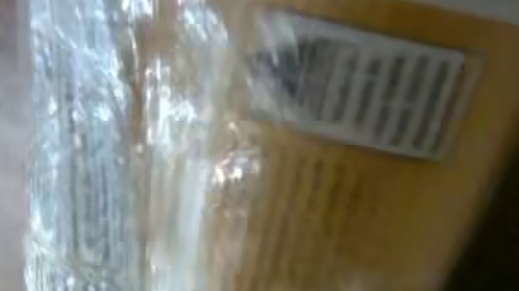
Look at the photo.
[INFO] sensor-to-white barcode label @ (370, 86) distance (mm): 62
[INFO] width of the white barcode label @ (370, 86) in scene (mm): 14
[INFO] the white barcode label @ (370, 86) overall length (mm): 28
